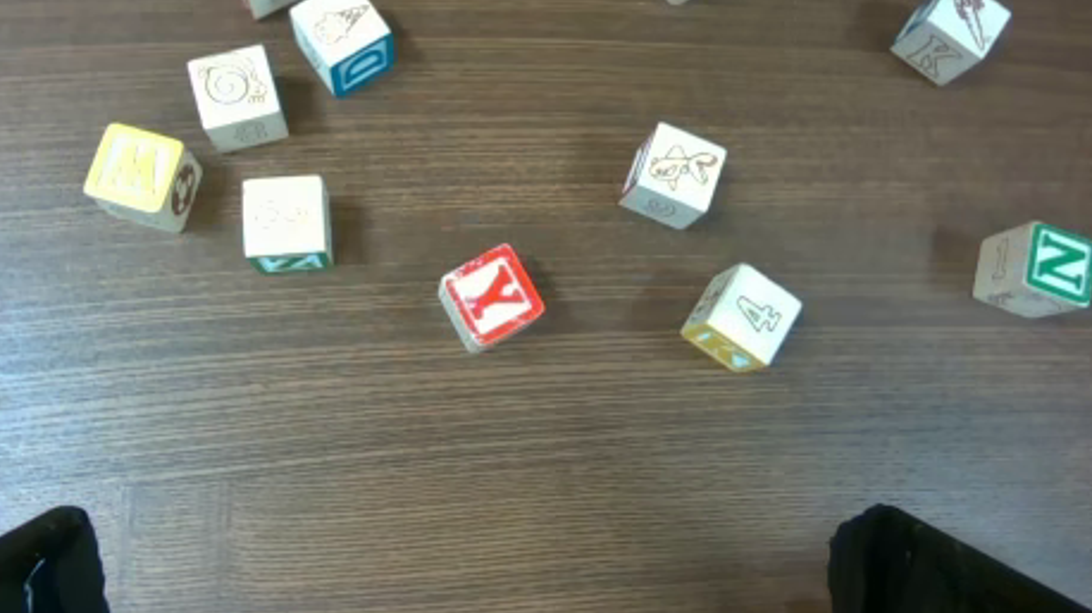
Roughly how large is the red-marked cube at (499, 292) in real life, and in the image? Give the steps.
Actual span ≈ 3.2 cm
Edge pixels: (452, 319), (527, 277)
Span in pixels = √((527 − 452)² + (319 − 277)²) = 86 px
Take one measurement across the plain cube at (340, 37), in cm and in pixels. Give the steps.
Actual span ≈ 3.4 cm
Edge pixels: (308, 60), (377, 13)
Span in pixels = √((377 − 308)² + (60 − 13)²) = 83 px
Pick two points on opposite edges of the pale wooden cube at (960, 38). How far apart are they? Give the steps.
Actual span ≈ 3.6 cm
Edge pixels: (918, 7), (985, 56)
Span in pixels = √((985 − 918)² + (56 − 7)²) = 83 px
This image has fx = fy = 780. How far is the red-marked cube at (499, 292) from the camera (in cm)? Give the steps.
Depth = focal length × actual span ÷ span in pixels = 780 × 3.2 ÷ 86 = 29.0 cm
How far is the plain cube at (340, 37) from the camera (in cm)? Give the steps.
Depth = focal length × actual span ÷ span in pixels = 780 × 3.4 ÷ 83 = 32.0 cm
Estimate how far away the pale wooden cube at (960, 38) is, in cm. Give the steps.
Depth = focal length × actual span ÷ span in pixels = 780 × 3.6 ÷ 83 = 33.8 cm
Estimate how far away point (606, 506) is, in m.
0.31
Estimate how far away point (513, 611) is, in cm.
29.6
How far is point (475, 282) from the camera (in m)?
0.29
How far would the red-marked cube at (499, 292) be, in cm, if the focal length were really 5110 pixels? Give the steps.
Depth = focal length × actual span ÷ span in pixels = 5110 × 3.2 ÷ 86 = 190.1 cm
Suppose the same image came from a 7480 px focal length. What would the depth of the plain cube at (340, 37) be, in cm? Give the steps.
Depth = focal length × actual span ÷ span in pixels = 7480 × 3.4 ÷ 83 = 306.4 cm
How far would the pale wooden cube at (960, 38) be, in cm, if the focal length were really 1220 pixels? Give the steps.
Depth = focal length × actual span ÷ span in pixels = 1220 × 3.6 ÷ 83 = 52.9 cm
